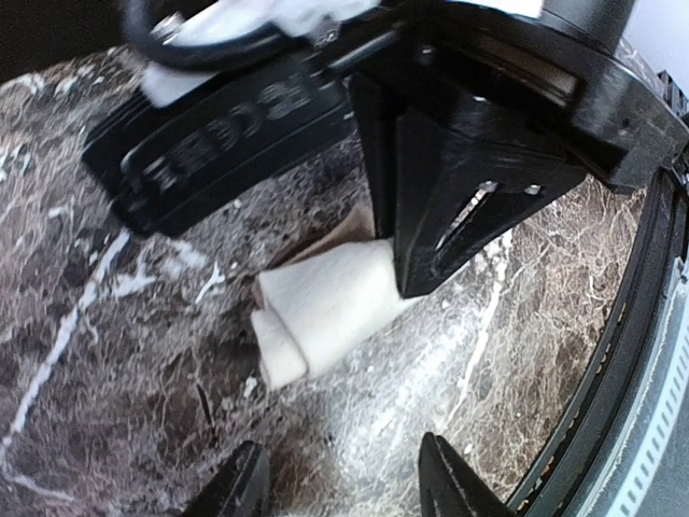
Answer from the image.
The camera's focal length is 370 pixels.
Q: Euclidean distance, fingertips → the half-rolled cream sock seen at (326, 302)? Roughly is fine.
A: 5cm away.
